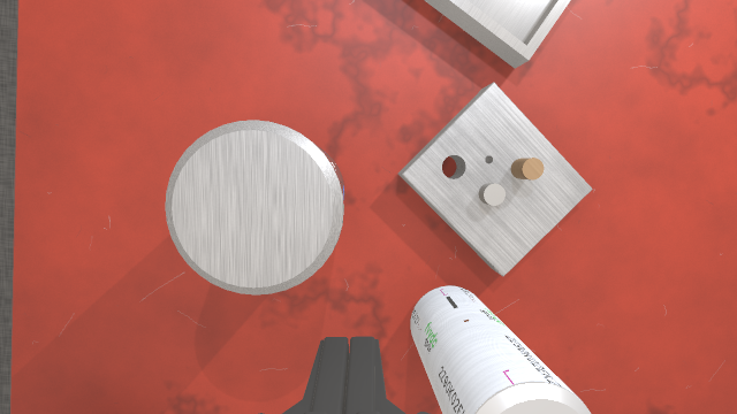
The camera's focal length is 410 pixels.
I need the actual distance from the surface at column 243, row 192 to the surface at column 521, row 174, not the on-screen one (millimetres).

Approx. 166 millimeters

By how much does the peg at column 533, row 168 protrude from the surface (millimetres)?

Approx. 17 millimeters

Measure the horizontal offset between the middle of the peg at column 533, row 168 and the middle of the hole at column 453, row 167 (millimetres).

Approx. 43 millimeters

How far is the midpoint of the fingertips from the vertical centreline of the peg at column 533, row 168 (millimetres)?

Approx. 127 millimeters

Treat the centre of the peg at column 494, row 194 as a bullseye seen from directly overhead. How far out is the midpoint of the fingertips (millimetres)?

Approx. 102 millimeters

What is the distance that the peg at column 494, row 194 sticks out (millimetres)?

Approx. 10 millimeters

